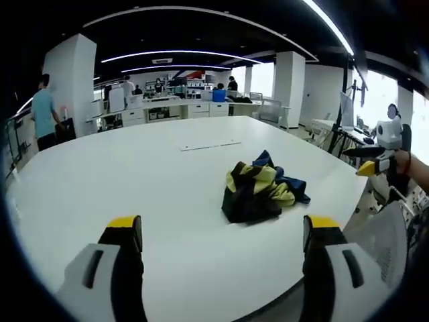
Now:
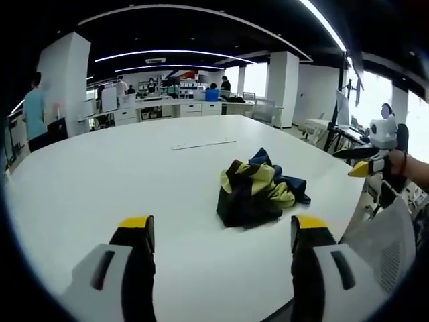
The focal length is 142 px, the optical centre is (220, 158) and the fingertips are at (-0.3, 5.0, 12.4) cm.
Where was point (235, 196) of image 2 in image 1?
[239, 195]
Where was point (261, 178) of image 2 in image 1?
[263, 178]
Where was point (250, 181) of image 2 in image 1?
[253, 181]
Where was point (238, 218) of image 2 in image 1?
[241, 215]
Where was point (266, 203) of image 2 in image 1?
[267, 202]
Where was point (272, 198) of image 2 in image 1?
[273, 197]
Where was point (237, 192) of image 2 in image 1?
[241, 191]
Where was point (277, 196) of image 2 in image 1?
[277, 195]
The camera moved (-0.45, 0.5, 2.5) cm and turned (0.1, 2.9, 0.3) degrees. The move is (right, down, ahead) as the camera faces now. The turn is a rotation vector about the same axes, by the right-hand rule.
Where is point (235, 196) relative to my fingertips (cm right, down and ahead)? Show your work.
Match in image 1: (239, 195)
Lens distortion: small
With the camera's turn undone = (239, 195) rotated by (-0.1, -2.9, -0.3) degrees = (232, 195)
Shift in x = 232 − 235 = -3 px, too small to triangulate
Depth by eye ≈ 28.0 cm
Right of the camera ≈ 3.0 cm
Down from the camera ≈ 7.7 cm
From the fingertips = (right, down, depth) − fingertips = (3.0, 7.7, 28.0) − (-0.3, 5.0, 12.4) = (3.3, 2.7, 15.6) cm
Between the fingers? no
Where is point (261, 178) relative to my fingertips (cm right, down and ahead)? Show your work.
Match in image 1: (263, 178)
Lens distortion: small
With the camera's turn undone = (263, 178) rotated by (-0.1, -2.9, -0.3) degrees = (255, 178)
Shift in x = 255 − 261 = -6 px, too small to triangulate
Depth by eye ≈ 29.5 cm
Right of the camera ≈ 8.8 cm
Down from the camera ≈ 4.3 cm
From the fingertips = (right, down, depth) − fingertips = (8.8, 4.3, 29.5) − (-0.3, 5.0, 12.4) = (9.1, -0.7, 17.1) cm
Between the fingers? no
